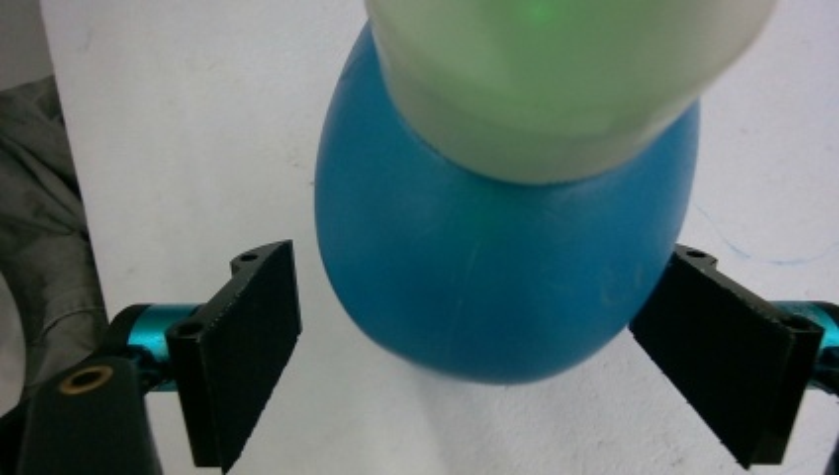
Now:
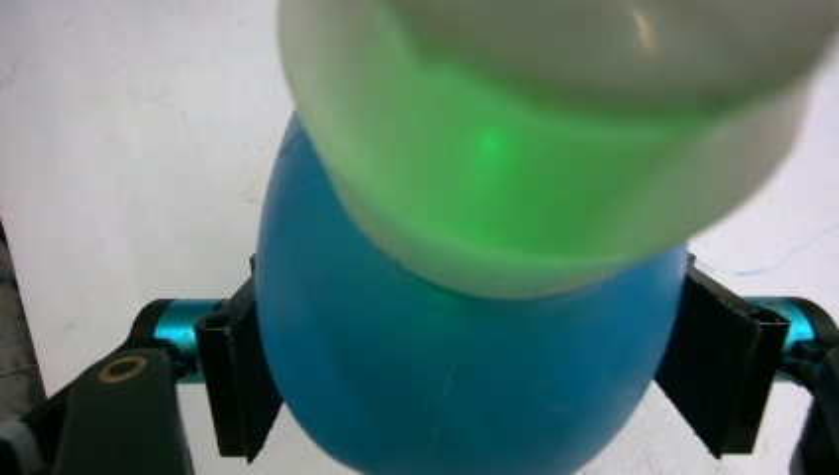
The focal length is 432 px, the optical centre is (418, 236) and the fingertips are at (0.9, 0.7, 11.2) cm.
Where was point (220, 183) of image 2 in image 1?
[268, 147]
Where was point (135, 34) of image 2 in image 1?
[197, 6]
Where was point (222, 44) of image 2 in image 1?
[275, 16]
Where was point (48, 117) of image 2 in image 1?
[116, 82]
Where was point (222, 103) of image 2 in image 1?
[273, 73]
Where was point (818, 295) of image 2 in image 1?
out of view
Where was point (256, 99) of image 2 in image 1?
[304, 70]
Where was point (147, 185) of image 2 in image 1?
[202, 146]
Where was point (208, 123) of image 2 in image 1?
[260, 91]
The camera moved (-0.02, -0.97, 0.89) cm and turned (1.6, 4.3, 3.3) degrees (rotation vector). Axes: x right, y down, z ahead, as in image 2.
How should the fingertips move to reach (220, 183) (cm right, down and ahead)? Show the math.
Match in image 1: (268, 147)
Lens distortion: small
Without the rotation = (268, 147) rotated by (-1.6, -4.3, -3.3) degrees = (227, 167)
Shift in y = 167 - 183 = -16 px
Pixels from centre = 167 - 236 = -69 px
Depth = (focal length * move down - pixels from centre * move ahead) / shift = (432 * (-0.97) - (-69) * 0.89) / (-16) = (-419.04 - (-61.41)) / (-16) = -357.63 / (-16) = 22.4 cm
Right of the camera = (x - centre x) * depth / focal length = (220 - 418) * 22.4 / 432 = -10.3 cm
Down from the camera = (y - centre y) * depth / focal length = (183 - 236) * 22.4 / 432 = -2.7 cm
From the fingertips = (right, down, depth) - fingertips = (-10.3, -2.7, 22.4) - (0.9, 0.7, 11.2) = (-11.2, -3.4, 11.2) cm
Between the fingers? no
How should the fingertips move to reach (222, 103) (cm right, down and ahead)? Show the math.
Match in image 1: (273, 73)
Lens distortion: small, but the shift is too small to rely on once the turn is undone
Depth ≈ 24.2 cm
Right of the camera = (x - centre x) * depth / focal length = (222 - 418) * 24.2 / 432 = -11.0 cm
Down from the camera = (y - centre y) * depth / focal length = (103 - 236) * 24.2 / 432 = -7.5 cm
From the fingertips = (right, down, depth) - fingertips = (-11.0, -7.5, 24.2) - (0.9, 0.7, 11.2) = (-11.9, -8.2, 13.0) cm
Between the fingers? no
